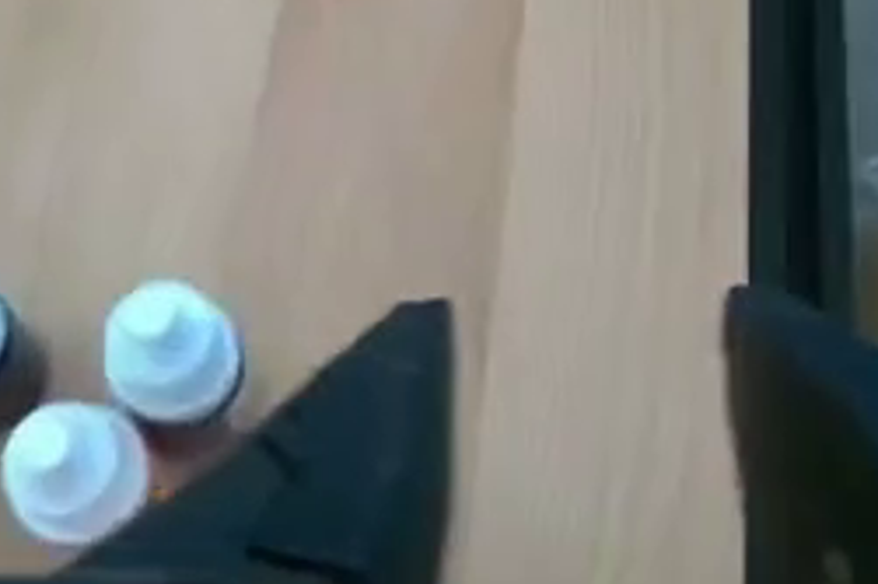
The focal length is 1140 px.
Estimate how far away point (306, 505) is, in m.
0.066
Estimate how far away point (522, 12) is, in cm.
22.4
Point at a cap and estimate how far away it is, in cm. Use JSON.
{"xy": [169, 337], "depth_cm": 14.4}
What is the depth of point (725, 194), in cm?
21.0
